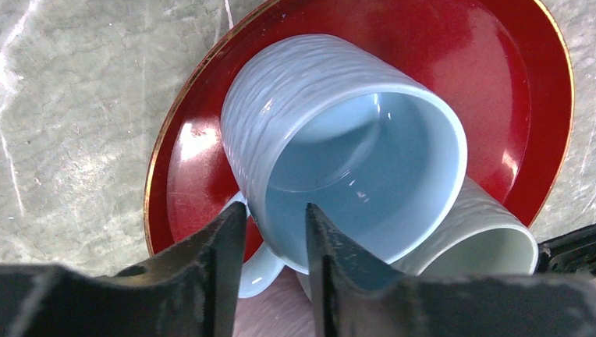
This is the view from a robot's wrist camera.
Of the spot at pixel <228, 298> and the spot at pixel <565, 274>, which one is farther from the camera?
(1) the spot at pixel <565, 274>
(2) the spot at pixel <228, 298>
1
What depth does the camera see the spot at pixel <167, 139> at?
(1) 11.4 centimetres
(2) 17.0 centimetres
2
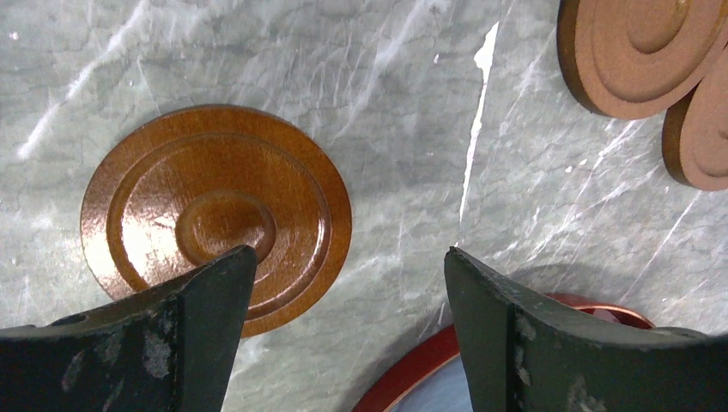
Of the spot at pixel <666, 351> and the spot at pixel <553, 57>, which one is farther from the camera?
(1) the spot at pixel <666, 351>
(2) the spot at pixel <553, 57>
2
What depth does the camera see the spot at pixel <110, 190> at?
(1) 13.9 centimetres
(2) 27.9 centimetres
1
